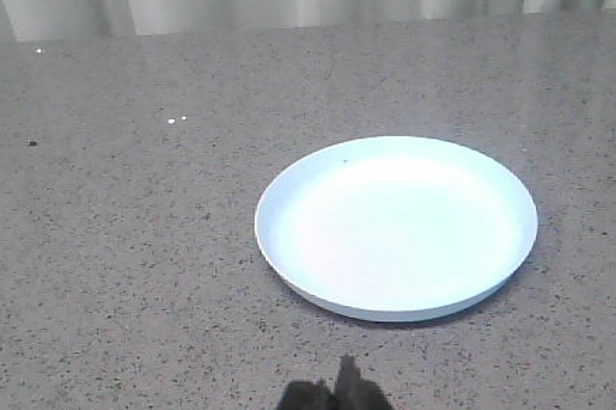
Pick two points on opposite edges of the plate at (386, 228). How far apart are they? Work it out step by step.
Real size: about 18.0 cm
Opposite edges: (255, 228), (536, 228)
Size in pixels = 536 - 255 = 281 px
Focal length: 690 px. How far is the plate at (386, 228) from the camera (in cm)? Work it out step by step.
Depth = focal length * real size / size in pixels = 690 * 18.0 / 281 = 44.2 cm
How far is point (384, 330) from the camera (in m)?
0.41
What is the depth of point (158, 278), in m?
0.45
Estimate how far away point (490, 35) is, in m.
0.69
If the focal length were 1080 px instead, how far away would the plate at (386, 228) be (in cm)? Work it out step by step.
Depth = focal length * real size / size in pixels = 1080 * 18.0 / 281 = 69.2 cm
